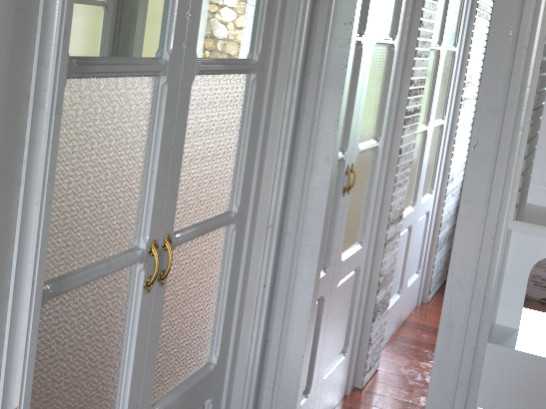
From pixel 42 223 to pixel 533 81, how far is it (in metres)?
1.45

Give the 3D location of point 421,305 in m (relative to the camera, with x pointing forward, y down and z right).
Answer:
(5.65, 0.63, 0.93)

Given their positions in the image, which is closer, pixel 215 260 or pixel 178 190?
pixel 178 190

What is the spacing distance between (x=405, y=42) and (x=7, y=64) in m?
2.78

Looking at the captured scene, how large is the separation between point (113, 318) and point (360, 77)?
171 cm

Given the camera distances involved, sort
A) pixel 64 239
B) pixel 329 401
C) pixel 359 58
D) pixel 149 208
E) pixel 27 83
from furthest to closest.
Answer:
pixel 329 401 > pixel 359 58 > pixel 149 208 > pixel 64 239 > pixel 27 83

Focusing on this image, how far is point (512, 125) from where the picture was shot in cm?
235

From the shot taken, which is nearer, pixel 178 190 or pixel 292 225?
pixel 178 190

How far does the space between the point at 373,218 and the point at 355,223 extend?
0.78ft

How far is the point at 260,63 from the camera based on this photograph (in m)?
2.33

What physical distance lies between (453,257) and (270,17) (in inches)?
32.9

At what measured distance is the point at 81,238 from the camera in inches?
67.0

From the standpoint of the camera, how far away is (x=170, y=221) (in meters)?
2.02

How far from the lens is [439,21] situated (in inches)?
182

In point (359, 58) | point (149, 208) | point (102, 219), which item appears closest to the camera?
point (102, 219)

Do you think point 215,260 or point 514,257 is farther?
point 514,257

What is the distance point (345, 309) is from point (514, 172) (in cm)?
161

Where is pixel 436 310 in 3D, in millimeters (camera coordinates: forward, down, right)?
(5589, 656, 1018)

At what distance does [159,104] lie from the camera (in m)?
1.87

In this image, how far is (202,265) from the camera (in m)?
2.29

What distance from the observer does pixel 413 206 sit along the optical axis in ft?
16.1

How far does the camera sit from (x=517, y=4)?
7.60 ft

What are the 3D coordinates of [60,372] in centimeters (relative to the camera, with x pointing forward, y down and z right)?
(174, 32, -41)
